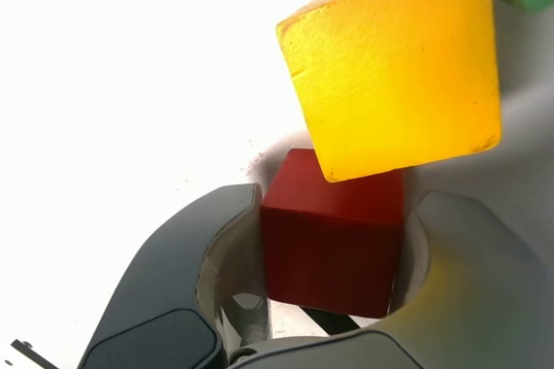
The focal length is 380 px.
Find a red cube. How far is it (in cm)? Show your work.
Pixel: (331, 236)
Endpoints: (261, 219), (400, 245)
Apparent span = sqrt((400 - 261)^2 + (245 - 219)^2) = 141 px
Real span: about 3.9 cm
Depth = focal length * real span / apparent span = 380 * 3.9 / 141 = 10.5 cm
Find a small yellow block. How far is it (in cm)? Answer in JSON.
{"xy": [393, 69], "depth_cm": 7.8}
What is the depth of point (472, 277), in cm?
7.1
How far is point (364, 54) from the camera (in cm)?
7.8
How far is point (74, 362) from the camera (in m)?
0.310
